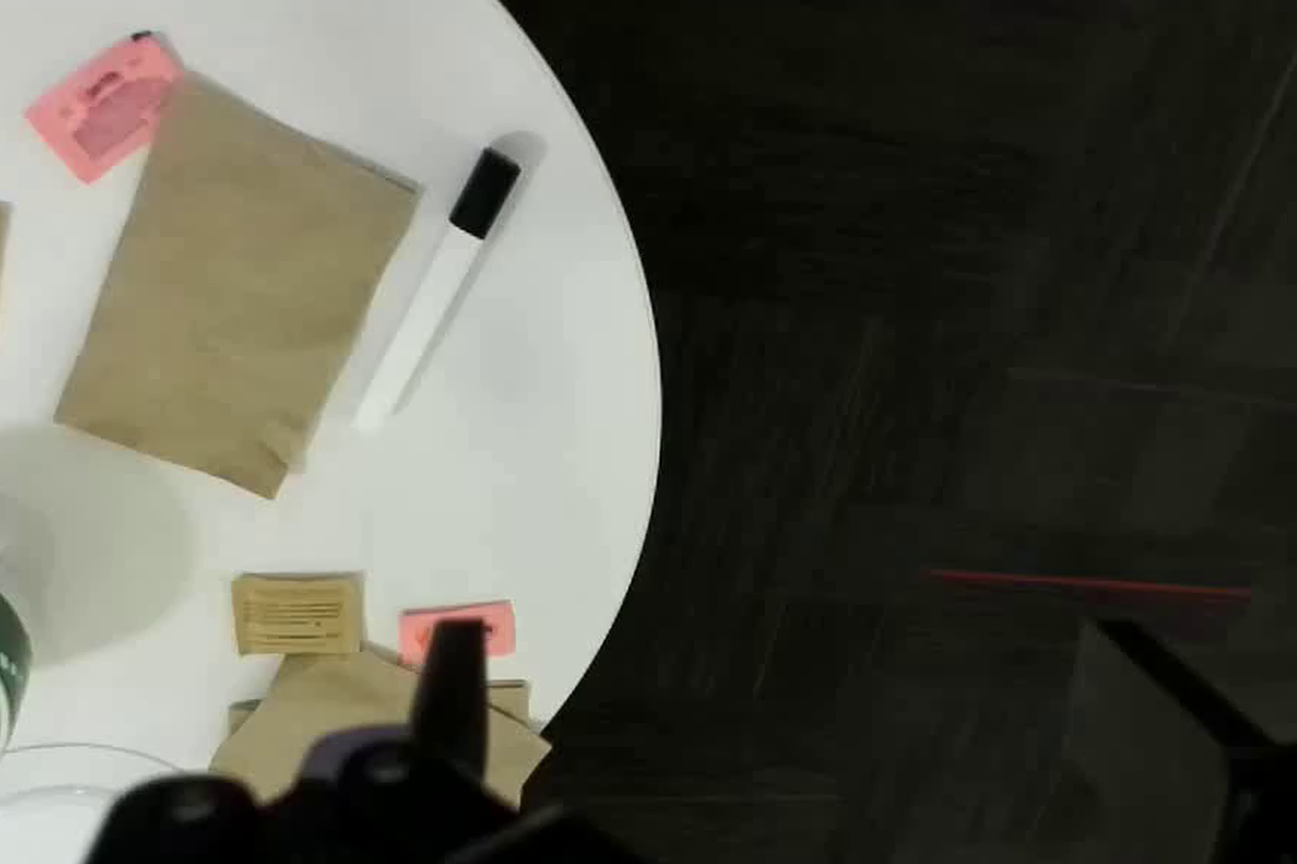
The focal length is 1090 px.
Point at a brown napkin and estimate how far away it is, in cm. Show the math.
Pixel: (230, 289)
Endpoints: (169, 461), (301, 132)
Size in the image = sqrt((301 - 169)^2 + (461 - 132)^2) = 354 px
Actual size: about 16.4 cm
Distance = focal length * actual size / size in the image = 1090 * 16.4 / 354 = 50.5 cm
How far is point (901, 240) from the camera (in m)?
1.273
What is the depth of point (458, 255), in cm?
49.4
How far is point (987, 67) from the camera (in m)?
1.192
